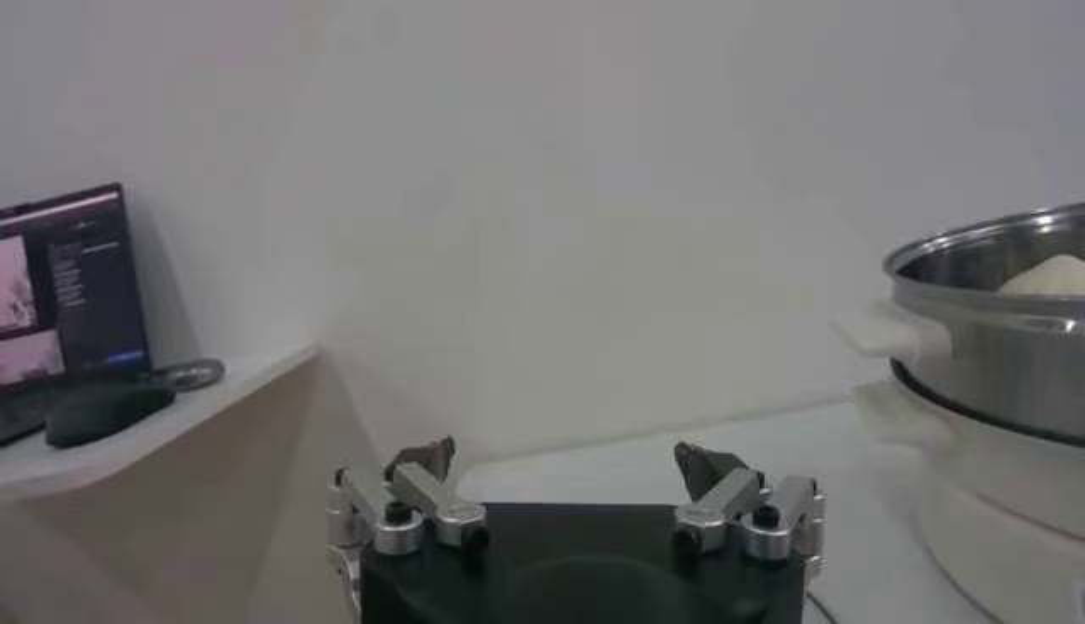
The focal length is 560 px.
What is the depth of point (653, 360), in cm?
69.9
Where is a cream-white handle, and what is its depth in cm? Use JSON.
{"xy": [884, 329], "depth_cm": 33.6}
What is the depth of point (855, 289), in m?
0.654
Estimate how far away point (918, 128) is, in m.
0.611
